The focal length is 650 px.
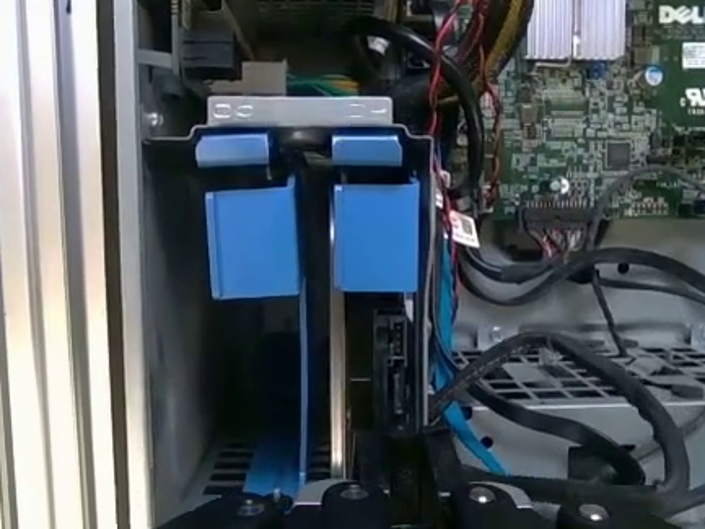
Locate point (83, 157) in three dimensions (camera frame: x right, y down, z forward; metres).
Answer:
(-0.127, -0.051, 0.303)

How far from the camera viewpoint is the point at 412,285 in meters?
0.16

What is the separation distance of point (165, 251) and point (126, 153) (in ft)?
0.10

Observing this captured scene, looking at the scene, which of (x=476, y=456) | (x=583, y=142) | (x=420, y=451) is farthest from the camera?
(x=583, y=142)

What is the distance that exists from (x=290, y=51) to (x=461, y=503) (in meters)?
0.23

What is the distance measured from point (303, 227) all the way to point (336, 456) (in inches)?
2.41

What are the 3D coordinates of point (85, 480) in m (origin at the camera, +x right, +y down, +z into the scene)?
(-0.130, 0.105, 0.312)

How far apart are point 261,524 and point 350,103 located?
9.8cm

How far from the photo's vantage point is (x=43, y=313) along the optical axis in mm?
306

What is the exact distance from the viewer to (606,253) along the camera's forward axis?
294 millimetres

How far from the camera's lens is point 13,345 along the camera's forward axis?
306 millimetres

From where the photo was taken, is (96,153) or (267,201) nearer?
(267,201)

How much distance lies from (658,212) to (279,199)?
21.7 centimetres

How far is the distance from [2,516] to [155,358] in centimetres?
21.8

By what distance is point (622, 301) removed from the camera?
316mm

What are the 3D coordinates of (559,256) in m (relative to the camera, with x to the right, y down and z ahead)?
(0.094, -0.004, 0.293)

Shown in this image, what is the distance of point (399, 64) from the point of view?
247mm

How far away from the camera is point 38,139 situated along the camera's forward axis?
30.0cm

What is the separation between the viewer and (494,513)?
97mm

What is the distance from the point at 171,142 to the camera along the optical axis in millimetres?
154

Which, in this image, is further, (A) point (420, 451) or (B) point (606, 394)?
(B) point (606, 394)

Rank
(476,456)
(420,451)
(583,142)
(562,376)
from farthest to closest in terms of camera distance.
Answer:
1. (583,142)
2. (562,376)
3. (476,456)
4. (420,451)
